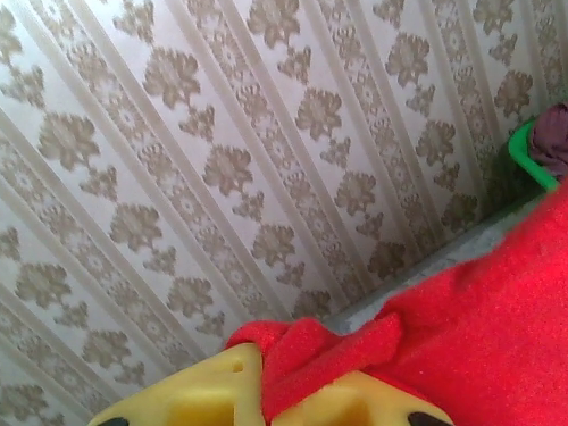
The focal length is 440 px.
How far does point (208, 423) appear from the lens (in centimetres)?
7.4

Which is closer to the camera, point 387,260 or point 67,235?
point 67,235

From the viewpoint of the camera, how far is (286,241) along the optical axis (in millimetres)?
646

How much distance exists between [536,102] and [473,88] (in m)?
0.124

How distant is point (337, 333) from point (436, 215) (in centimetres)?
24.3

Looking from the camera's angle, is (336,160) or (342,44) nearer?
(342,44)

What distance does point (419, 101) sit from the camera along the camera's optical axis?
2.055ft

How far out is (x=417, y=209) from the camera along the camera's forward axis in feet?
2.291

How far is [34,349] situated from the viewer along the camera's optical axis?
1.921 ft

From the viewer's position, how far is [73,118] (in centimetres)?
49.0

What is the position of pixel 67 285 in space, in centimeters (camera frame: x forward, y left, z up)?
(56.6, 28.5, -9.6)

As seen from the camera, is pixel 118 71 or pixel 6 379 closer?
pixel 118 71

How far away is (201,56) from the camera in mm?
509

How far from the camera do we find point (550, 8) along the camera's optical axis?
63.4 centimetres

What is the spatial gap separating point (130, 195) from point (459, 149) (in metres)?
0.483

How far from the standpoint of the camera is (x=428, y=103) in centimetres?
63.3

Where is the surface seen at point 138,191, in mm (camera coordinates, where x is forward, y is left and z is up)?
(548, 184, 27)

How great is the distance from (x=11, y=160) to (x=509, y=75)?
0.678 meters

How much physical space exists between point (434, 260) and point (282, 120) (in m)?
0.341

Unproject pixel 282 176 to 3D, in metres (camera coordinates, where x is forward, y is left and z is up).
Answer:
(0.604, 0.003, 0.050)

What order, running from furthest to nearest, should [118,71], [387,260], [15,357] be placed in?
[387,260]
[15,357]
[118,71]

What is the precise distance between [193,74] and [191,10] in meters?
0.070

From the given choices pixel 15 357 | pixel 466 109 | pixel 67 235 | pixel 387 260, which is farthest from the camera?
pixel 387 260
